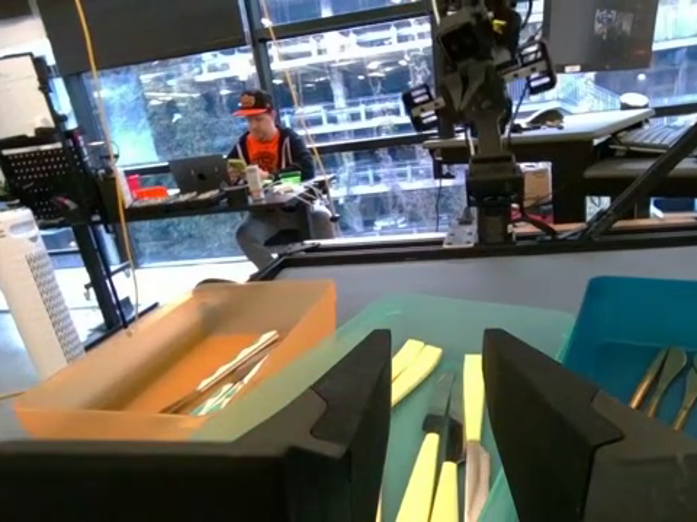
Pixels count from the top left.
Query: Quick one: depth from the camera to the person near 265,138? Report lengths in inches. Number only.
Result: 97.7
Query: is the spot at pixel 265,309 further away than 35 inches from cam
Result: Nope
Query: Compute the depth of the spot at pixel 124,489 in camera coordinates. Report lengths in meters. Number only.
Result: 0.038
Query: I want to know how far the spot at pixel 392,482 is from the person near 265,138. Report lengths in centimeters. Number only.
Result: 234.6
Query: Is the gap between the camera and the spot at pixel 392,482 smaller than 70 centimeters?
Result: Yep
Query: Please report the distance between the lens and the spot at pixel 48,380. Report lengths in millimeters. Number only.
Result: 404
